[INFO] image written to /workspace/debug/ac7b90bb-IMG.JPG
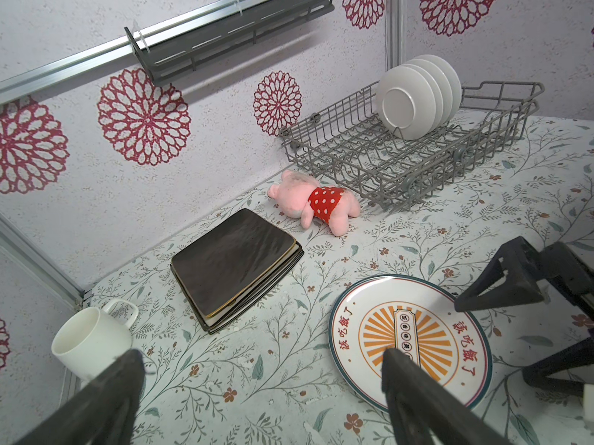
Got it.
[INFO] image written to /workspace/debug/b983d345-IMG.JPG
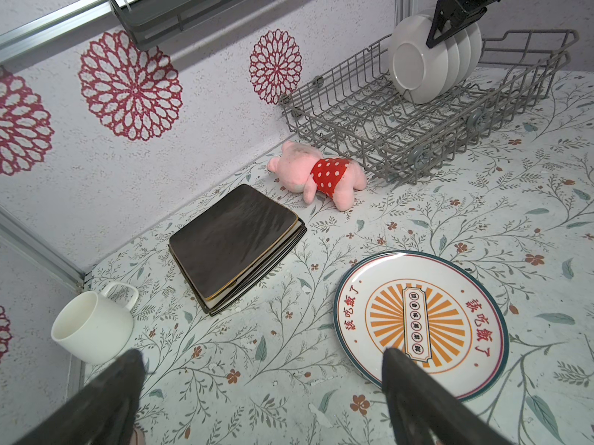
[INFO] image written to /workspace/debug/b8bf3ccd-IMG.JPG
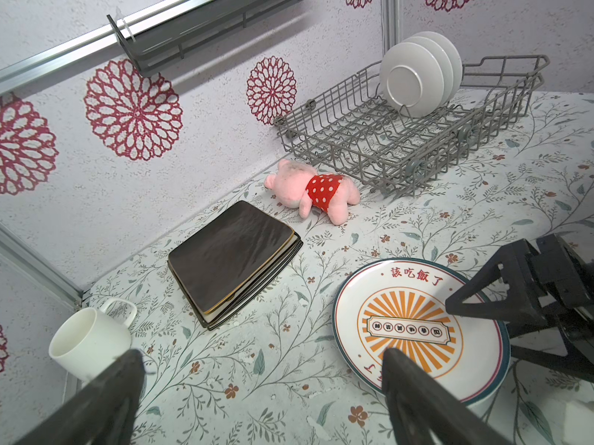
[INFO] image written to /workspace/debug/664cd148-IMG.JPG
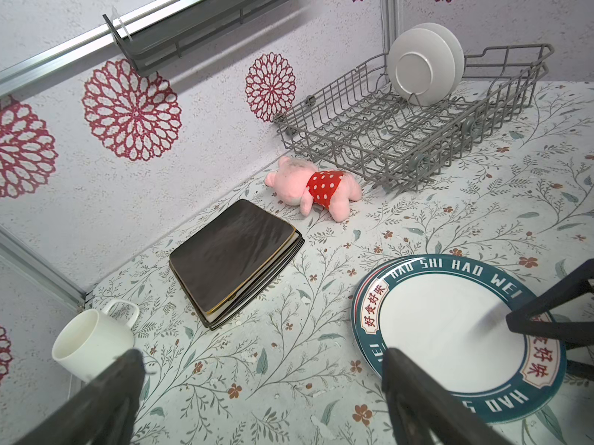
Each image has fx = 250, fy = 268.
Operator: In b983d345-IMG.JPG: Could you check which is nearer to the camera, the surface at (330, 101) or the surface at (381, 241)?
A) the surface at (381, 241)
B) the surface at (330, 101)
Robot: A)
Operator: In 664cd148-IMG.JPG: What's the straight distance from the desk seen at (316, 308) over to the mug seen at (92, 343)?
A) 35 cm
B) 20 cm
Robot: A)
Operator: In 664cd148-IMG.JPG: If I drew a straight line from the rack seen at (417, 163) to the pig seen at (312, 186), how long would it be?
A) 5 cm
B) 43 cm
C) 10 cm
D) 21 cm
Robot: D)
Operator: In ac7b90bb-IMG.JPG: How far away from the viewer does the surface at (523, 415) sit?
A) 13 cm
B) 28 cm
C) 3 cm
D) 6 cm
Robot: B)
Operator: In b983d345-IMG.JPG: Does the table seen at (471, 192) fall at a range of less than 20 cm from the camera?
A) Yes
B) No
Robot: B)
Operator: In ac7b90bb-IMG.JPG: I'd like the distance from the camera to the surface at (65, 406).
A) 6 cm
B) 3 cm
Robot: A)
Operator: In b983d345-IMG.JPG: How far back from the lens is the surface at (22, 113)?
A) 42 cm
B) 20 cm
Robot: A)
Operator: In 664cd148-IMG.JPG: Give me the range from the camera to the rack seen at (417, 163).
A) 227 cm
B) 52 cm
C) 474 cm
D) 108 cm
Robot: B)
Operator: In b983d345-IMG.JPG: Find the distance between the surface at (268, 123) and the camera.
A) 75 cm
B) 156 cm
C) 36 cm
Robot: A)
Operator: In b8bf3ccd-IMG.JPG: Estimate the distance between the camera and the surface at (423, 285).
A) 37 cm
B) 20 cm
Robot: A)
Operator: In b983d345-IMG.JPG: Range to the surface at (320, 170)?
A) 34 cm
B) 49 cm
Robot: B)
